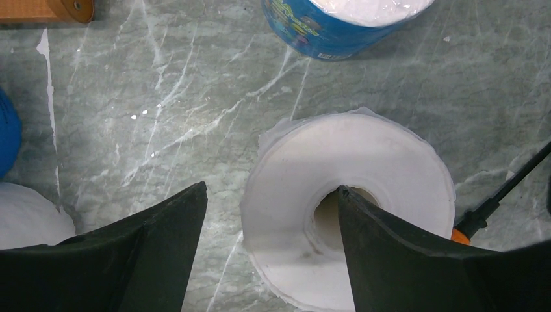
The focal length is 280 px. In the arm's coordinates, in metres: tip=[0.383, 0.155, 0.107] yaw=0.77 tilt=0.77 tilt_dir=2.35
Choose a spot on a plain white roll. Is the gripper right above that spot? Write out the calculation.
Plain white roll: pixel (35, 224)
Where the gripper would land: (269, 190)
Gap right in the picture: about -0.189 m
Gap up in the picture: about -0.043 m
Picture right, in the arm's axes = (cos(yaw), sin(yaw)) = (cos(0.77), sin(0.77)) = (0.718, 0.696)
Picture up, in the arm's axes = (-sin(yaw), cos(yaw)) = (-0.696, 0.718)
Move = gap right * picture right + gap up * picture up = -0.189 * (0.718, 0.696) + (-0.043) * (-0.696, 0.718) = (-0.106, -0.162) m
Goal = tip + move = (0.383, 0.155) + (-0.106, -0.162) = (0.277, -0.007) m
Distance to move = sqrt((-0.106)^2 + (-0.162)^2) = 0.194 m
Lined up (within 0.02 m)? 0.194 >= 0.02, so no
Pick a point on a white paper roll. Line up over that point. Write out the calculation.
White paper roll: pixel (351, 149)
Where the gripper would land: (269, 190)
Gap right in the picture: about 0.041 m
Gap up in the picture: about 0.023 m
Picture right, in the arm's axes = (cos(yaw), sin(yaw)) = (cos(0.77), sin(0.77)) = (0.718, 0.696)
Picture up, in the arm's axes = (-sin(yaw), cos(yaw)) = (-0.696, 0.718)
Move = gap right * picture right + gap up * picture up = 0.041 * (0.718, 0.696) + 0.023 * (-0.696, 0.718) = (0.013, 0.045) m
Goal = tip + move = (0.383, 0.155) + (0.013, 0.045) = (0.396, 0.200) m
Distance to move = sqrt(0.013^2 + 0.045^2) = 0.047 m
Lined up before moving (within 0.02 m)? 0.047 >= 0.02, so no
